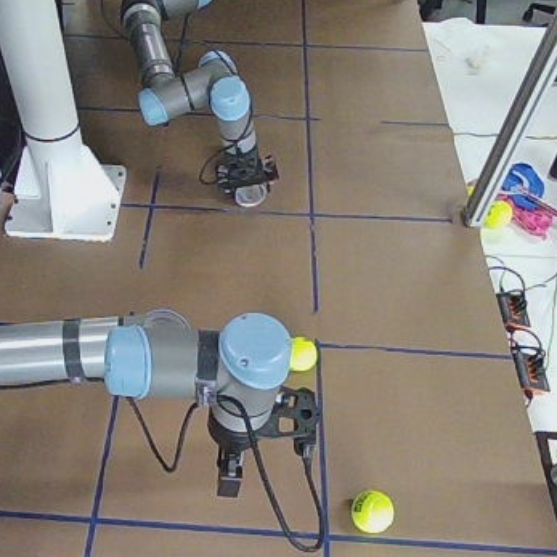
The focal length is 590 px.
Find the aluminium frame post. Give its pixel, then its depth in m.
(538, 87), 1.136 m
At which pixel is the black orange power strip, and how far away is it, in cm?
(532, 369), 128.1 cm
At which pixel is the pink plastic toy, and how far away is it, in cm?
(527, 217), 157.4 cm
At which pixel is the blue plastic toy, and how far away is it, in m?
(524, 177), 1.685 m
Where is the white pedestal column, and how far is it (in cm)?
(60, 191), 136.8 cm
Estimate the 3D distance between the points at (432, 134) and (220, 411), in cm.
132.1
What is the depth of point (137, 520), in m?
1.021
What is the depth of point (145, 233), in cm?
141.9
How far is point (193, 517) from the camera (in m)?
1.025
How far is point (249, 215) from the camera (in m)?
1.460
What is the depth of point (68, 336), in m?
0.728
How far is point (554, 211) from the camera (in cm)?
160.7
